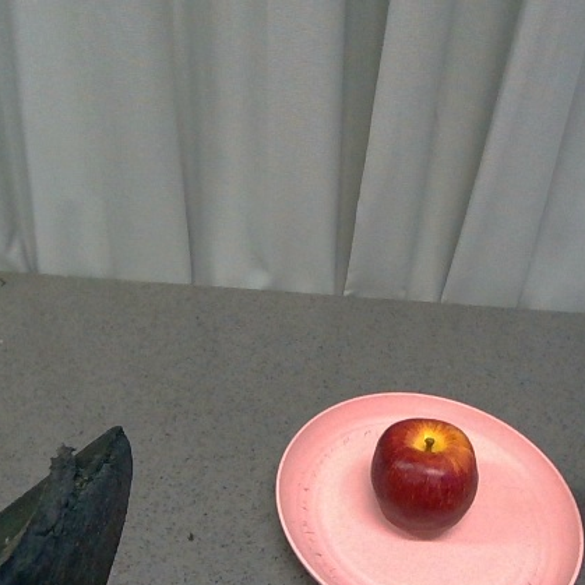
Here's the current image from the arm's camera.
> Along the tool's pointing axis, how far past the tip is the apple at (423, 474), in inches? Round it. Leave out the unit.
8
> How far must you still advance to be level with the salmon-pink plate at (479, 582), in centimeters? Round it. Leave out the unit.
17
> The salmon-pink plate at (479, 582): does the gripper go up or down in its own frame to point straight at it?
down
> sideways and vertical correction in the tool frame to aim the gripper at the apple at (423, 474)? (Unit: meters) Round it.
0.07 to the right; 0.20 down
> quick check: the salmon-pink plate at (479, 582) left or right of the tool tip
right
